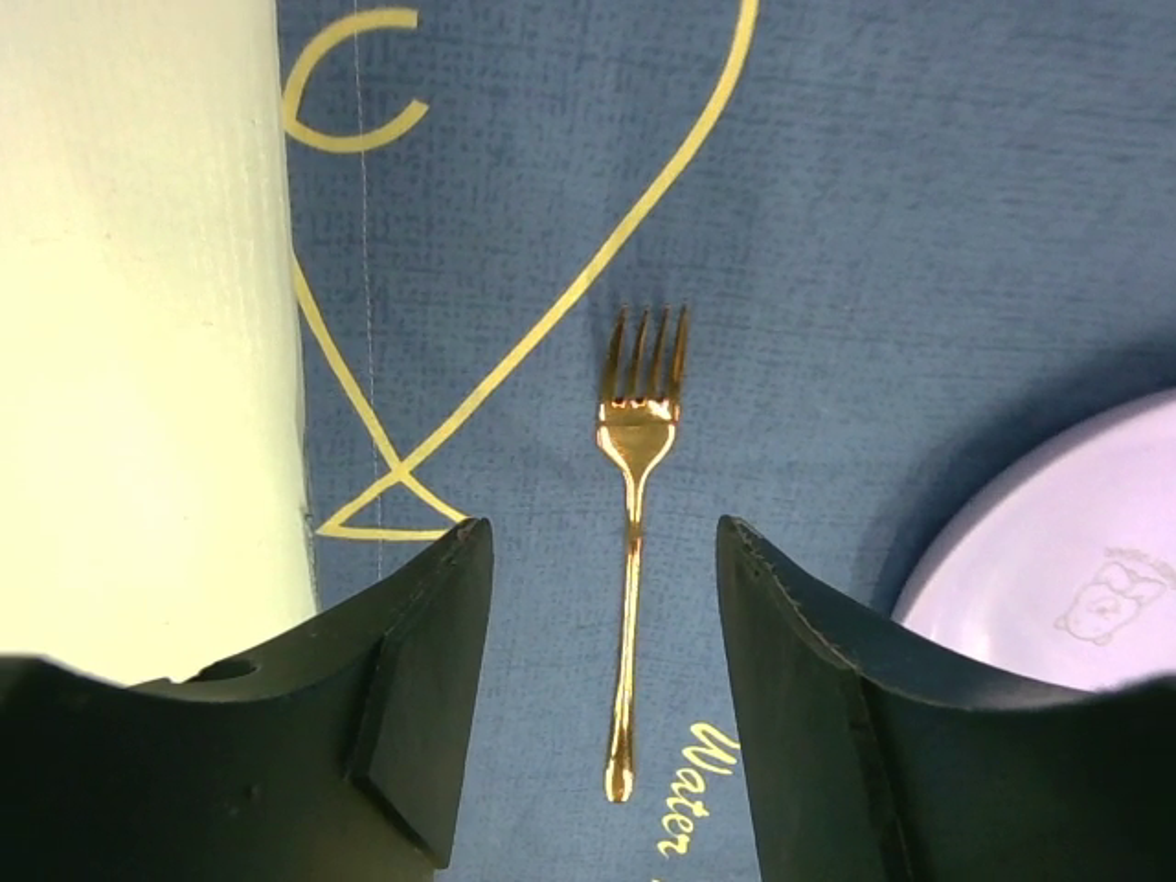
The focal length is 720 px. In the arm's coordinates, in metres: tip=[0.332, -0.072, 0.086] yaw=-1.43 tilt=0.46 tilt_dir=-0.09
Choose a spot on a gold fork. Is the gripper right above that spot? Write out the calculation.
Gold fork: at (638, 414)
Spot straight below the gripper: (578, 415)
Gap right in the picture ≈ 0.017 m
Gap up in the picture ≈ 0.000 m
Picture right, in the arm's axes = (cos(yaw), sin(yaw)) = (cos(-1.43), sin(-1.43)) = (0.140, -0.990)
Picture up, in the arm's axes = (-sin(yaw), cos(yaw)) = (0.990, 0.140)
Move = gap right × picture right + gap up × picture up = 0.017 × (0.140, -0.990) + 0.000 × (0.990, 0.140) = (0.002, -0.017) m
Goal = tip + move = (0.332, -0.072) + (0.002, -0.017) = (0.334, -0.089) m
Length of the move = √(0.002² + (-0.017)²) = 0.017 m
Lined up (within 0.02 m)? 0.017 < 0.02, so yes
